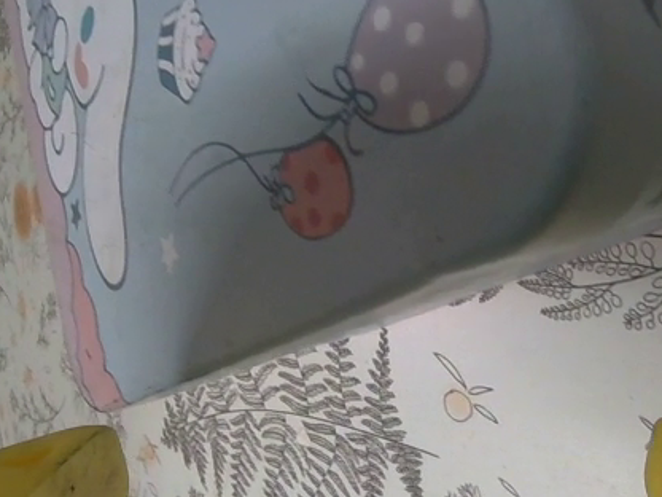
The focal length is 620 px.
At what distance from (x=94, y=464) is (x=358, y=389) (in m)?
0.10

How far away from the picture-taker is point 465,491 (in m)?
0.15

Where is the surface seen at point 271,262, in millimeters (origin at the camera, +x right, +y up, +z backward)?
(-7, -2, -74)

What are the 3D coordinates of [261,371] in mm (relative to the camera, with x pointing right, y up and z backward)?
(-23, -42, -219)

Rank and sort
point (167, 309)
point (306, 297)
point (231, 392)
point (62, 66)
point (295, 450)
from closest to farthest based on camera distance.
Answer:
point (306, 297), point (167, 309), point (62, 66), point (295, 450), point (231, 392)

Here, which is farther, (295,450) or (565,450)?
(295,450)

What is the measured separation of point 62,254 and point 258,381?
102 mm

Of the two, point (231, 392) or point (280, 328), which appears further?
point (231, 392)

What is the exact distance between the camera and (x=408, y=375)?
165 mm

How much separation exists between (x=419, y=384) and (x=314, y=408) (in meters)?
0.05

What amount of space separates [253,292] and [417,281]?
0.088ft

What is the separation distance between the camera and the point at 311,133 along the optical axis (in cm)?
6.6

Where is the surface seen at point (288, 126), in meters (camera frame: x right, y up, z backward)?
(-0.005, 0.014, -0.069)

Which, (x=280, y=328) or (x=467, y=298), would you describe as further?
(x=467, y=298)

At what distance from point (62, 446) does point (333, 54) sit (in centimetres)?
6.3

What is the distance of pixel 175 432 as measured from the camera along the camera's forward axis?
273 millimetres

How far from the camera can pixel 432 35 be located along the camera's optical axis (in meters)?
0.05

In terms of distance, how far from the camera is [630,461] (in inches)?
4.71

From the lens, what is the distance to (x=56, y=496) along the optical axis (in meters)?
0.08

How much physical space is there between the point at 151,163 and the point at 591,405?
97 mm

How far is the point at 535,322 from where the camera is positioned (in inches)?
5.24

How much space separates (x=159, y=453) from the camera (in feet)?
0.94

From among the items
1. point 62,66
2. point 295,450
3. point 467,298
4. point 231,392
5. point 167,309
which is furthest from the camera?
point 231,392
